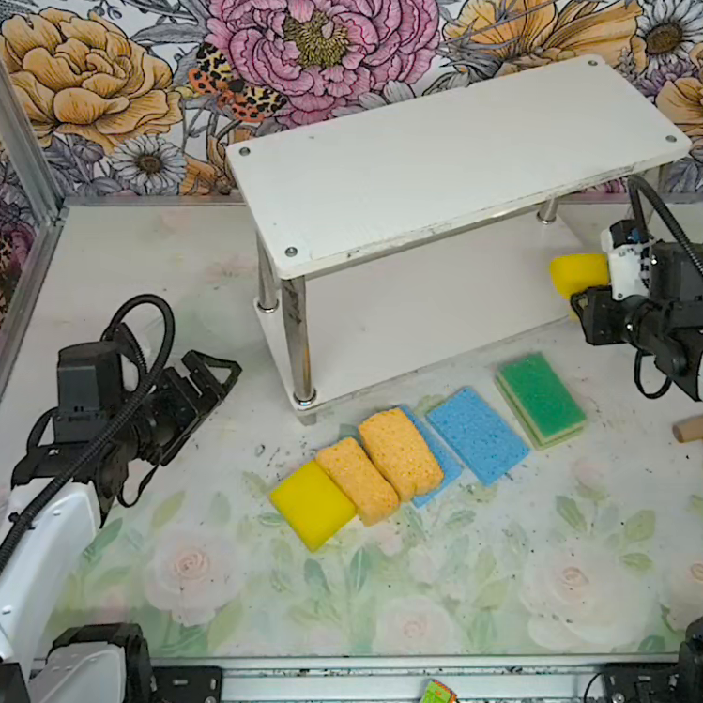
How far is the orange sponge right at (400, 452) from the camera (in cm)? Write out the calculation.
Endpoints: (375, 411), (424, 493)
Real span: about 11.9 cm
Span in pixels = sqrt((424 - 375)^2 + (493 - 411)^2) = 96 px
Focal length: about 710 px
Distance from the camera = focal length * real span / span in pixels = 710 * 11.9 / 96 = 88.0 cm
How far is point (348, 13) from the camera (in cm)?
102.2
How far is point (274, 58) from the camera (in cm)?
107.8
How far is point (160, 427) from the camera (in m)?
0.738
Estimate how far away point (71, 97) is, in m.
1.127
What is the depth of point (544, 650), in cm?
79.0
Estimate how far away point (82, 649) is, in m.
0.639
